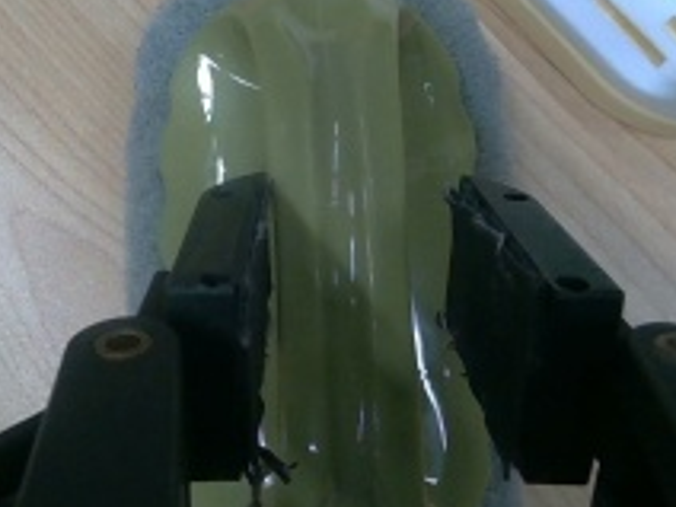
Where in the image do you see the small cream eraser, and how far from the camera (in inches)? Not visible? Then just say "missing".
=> missing
At what distance from the camera does pixel x=304, y=310 appear? Reply in plain English.
=> Pixel x=304, y=310 sits about 3.7 in away.
nearer the camera? the green oval scrubber at x=320, y=94 or pixel x=129, y=46
Reply in plain English. Not visible? Then just say "missing".
=> the green oval scrubber at x=320, y=94
